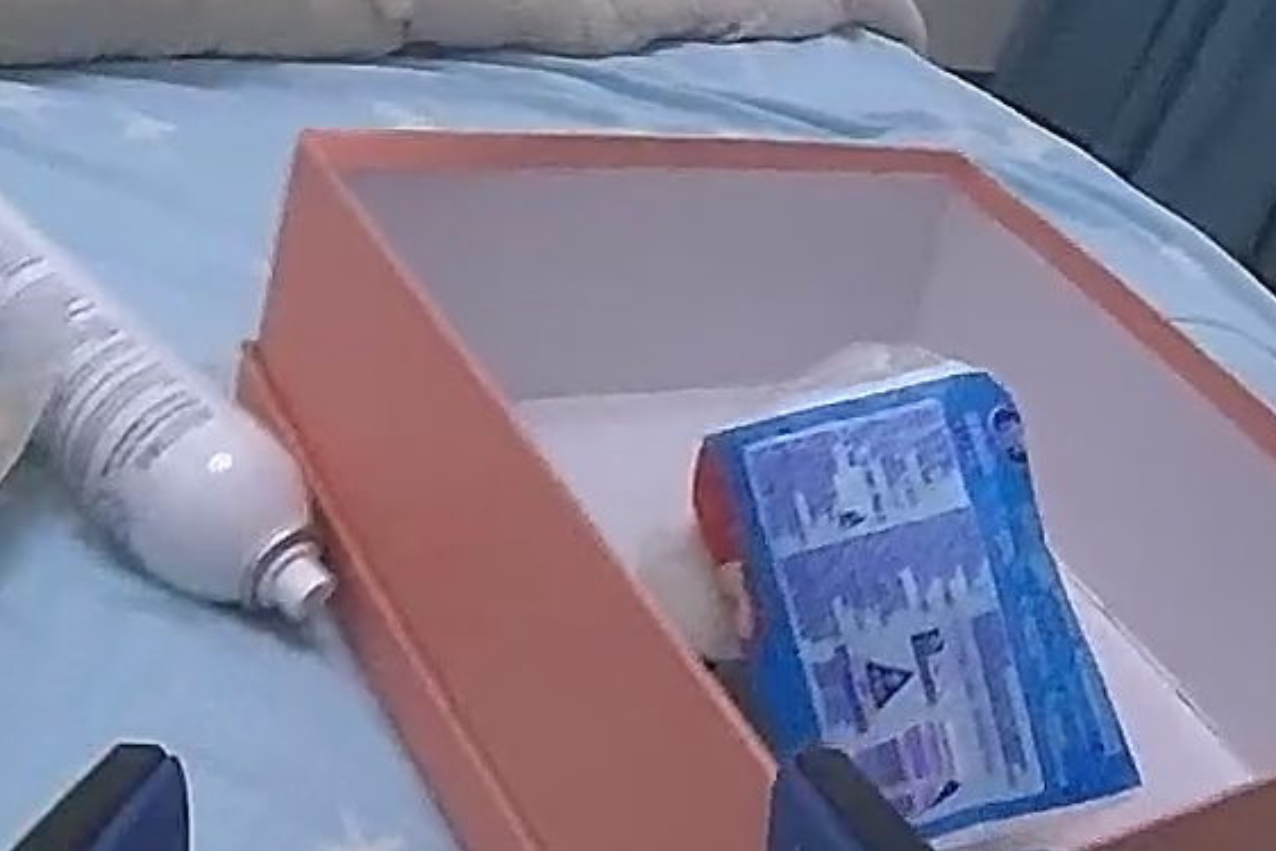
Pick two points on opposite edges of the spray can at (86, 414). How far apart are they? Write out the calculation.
True size ≈ 5.5 cm
Opposite edges: (41, 462), (156, 343)
Apparent size = √((156 − 41)² + (462 − 343)²) = 165 px
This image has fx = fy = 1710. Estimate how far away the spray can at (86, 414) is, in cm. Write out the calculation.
Distance = focal length × true size ÷ apparent size = 1710 × 5.5 ÷ 165 = 57.0 cm
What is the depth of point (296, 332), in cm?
57.6
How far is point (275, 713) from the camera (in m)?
0.506
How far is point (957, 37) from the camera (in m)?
2.598
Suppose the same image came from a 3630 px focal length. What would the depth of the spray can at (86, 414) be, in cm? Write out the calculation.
Distance = focal length × true size ÷ apparent size = 3630 × 5.5 ÷ 165 = 121.0 cm
